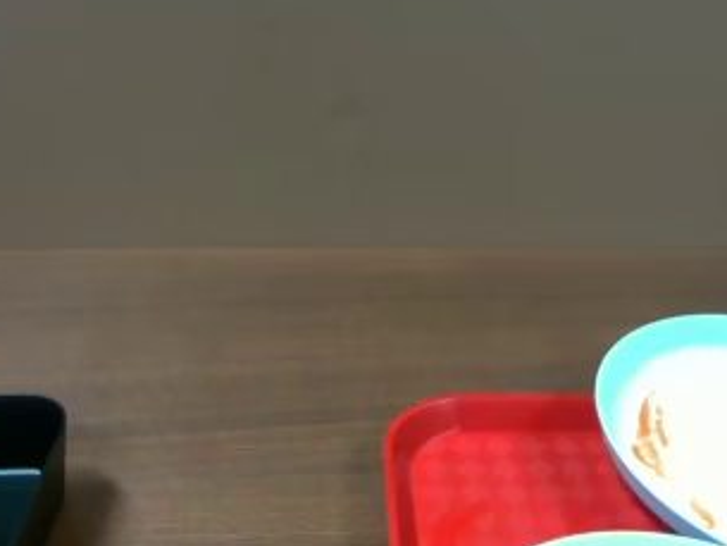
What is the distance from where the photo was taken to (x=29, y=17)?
0.54 metres

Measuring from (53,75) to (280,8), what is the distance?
165 millimetres

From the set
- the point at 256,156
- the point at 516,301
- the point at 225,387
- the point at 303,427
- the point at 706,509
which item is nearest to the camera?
the point at 706,509

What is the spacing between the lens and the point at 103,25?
0.55m

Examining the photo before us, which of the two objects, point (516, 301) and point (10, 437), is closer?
point (10, 437)

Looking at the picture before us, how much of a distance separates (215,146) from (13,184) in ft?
0.51

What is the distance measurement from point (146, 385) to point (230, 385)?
4.7 centimetres

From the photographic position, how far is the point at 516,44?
564 millimetres

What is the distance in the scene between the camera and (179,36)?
0.55m

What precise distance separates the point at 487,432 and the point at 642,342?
100 mm

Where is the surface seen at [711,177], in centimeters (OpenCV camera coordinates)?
(28.0, -7.6, 61.9)

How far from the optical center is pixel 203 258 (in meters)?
0.60

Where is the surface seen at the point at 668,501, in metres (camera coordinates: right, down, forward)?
(0.134, 0.100, 0.326)

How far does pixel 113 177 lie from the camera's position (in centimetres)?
59.3

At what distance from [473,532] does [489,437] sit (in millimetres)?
70

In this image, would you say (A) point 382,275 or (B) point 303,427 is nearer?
(B) point 303,427

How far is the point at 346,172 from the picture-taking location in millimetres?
601

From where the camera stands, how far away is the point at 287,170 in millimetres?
597

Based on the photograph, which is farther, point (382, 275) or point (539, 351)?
point (382, 275)

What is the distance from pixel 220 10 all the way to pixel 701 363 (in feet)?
1.27

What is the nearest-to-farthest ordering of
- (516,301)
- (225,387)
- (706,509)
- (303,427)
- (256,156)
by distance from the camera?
(706,509), (303,427), (225,387), (516,301), (256,156)

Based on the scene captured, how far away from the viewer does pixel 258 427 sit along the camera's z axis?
0.41 meters

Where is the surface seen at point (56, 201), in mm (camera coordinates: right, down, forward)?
(-232, -53, 598)
